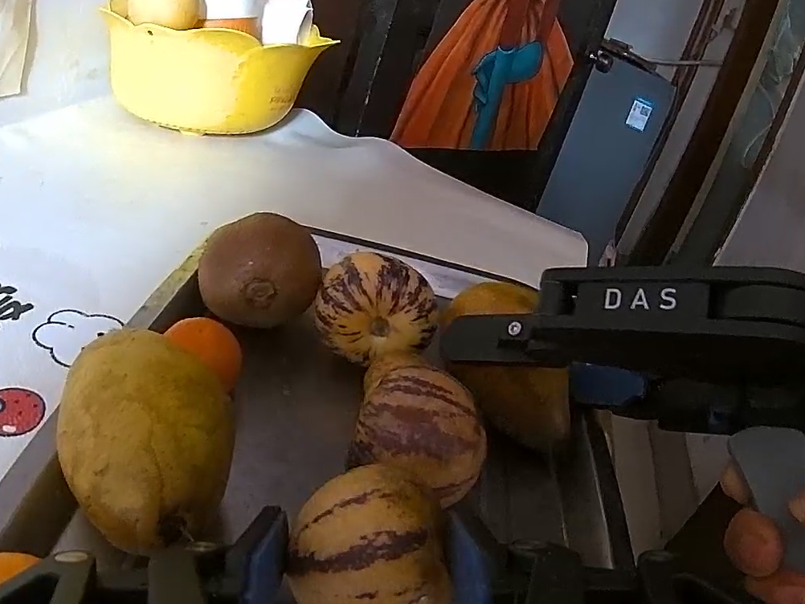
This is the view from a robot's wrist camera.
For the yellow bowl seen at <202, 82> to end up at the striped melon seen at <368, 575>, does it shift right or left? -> right
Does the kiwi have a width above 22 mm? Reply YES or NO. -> YES
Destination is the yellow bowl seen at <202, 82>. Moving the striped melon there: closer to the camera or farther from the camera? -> farther
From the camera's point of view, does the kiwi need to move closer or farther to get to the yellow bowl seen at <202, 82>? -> farther
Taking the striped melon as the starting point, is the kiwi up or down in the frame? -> up
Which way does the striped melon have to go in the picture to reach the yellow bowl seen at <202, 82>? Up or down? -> up
